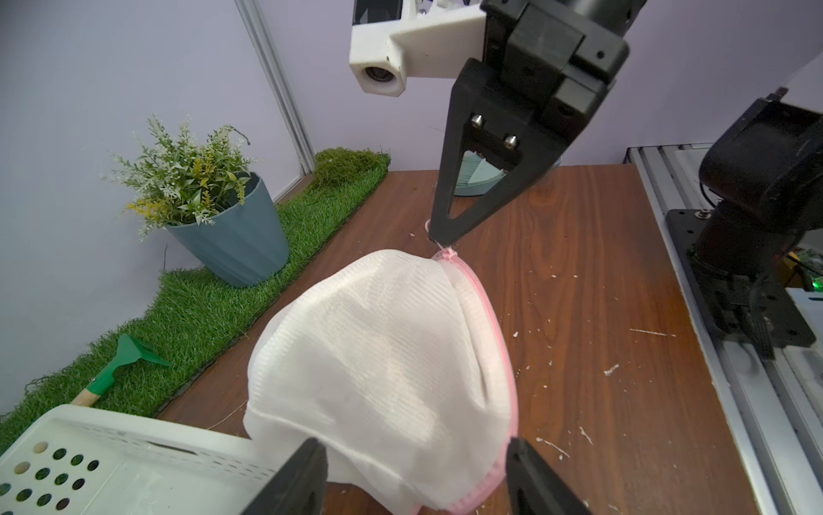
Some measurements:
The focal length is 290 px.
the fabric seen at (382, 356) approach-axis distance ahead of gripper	5.2 centimetres
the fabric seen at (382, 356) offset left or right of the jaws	1.5 centimetres left
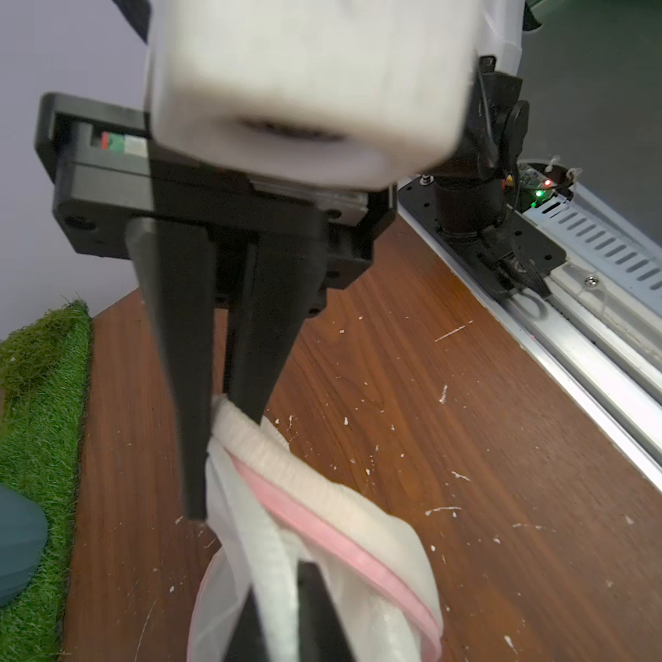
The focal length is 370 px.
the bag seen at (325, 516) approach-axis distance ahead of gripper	0.7 centimetres
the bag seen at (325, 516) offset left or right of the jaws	1.1 centimetres right
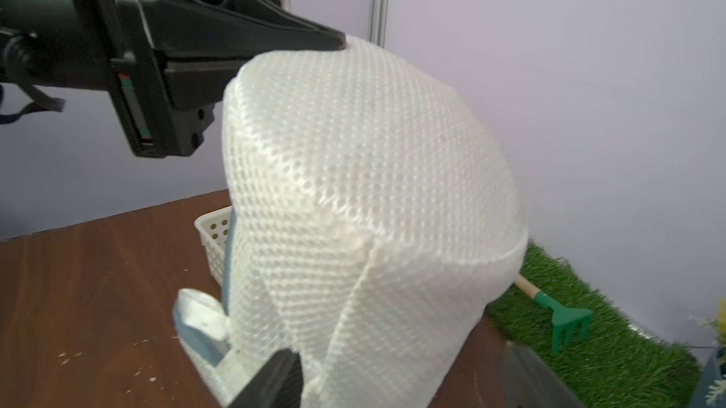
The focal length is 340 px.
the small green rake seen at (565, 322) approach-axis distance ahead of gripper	25.0 centimetres
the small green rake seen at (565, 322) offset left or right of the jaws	22.4 centimetres right
